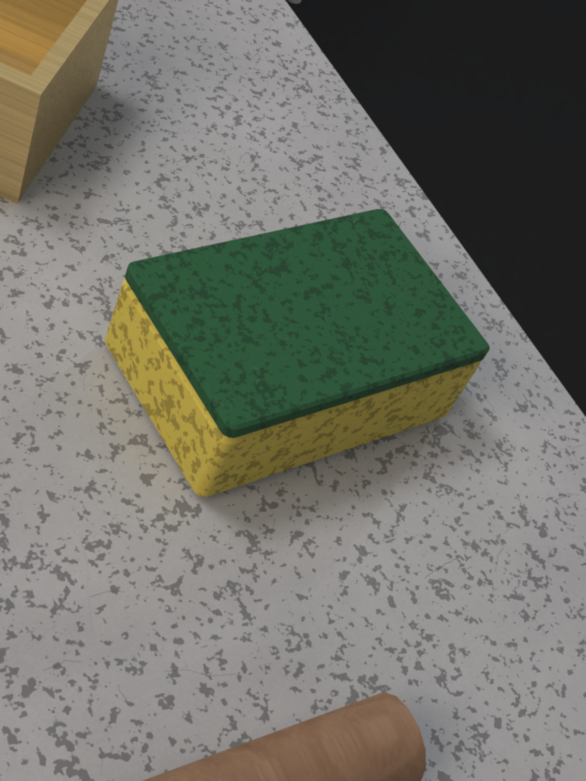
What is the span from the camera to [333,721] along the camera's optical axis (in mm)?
329

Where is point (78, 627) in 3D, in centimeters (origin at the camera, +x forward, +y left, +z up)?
(35.0, 5.7, -6.3)

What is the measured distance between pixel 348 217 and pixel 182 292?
2.86 inches

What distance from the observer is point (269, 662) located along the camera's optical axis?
0.361m

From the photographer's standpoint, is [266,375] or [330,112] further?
[330,112]

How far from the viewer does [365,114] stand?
530 mm

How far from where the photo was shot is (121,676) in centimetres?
34.5

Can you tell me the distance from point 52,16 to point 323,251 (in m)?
0.139

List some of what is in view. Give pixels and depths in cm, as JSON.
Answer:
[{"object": "sponge", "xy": [290, 346], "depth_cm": 38.6}]

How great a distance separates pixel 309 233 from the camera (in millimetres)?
419

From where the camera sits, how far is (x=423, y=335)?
406 mm

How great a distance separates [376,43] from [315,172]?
1.708m

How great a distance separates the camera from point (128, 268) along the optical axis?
1.268 ft

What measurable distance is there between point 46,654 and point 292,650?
6.8 cm

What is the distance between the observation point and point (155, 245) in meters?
0.447

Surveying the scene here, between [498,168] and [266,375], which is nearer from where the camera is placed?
[266,375]

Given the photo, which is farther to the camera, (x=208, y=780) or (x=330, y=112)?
(x=330, y=112)

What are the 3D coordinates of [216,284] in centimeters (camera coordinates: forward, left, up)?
(39.2, 2.3, 3.2)
